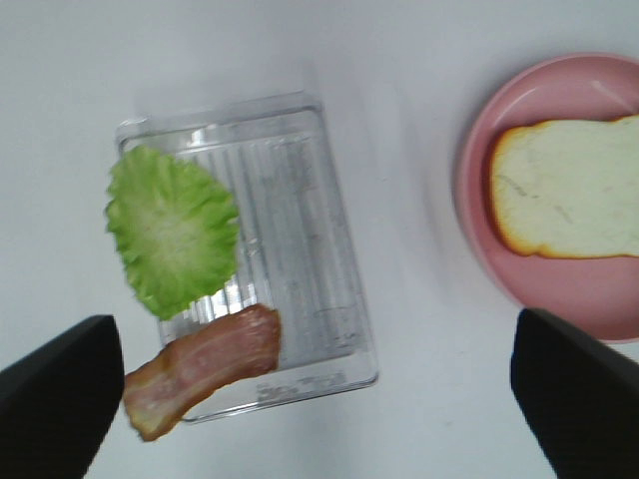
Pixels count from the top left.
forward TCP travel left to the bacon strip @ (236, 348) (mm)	195
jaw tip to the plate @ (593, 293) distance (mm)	325
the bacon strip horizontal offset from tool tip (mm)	left 55
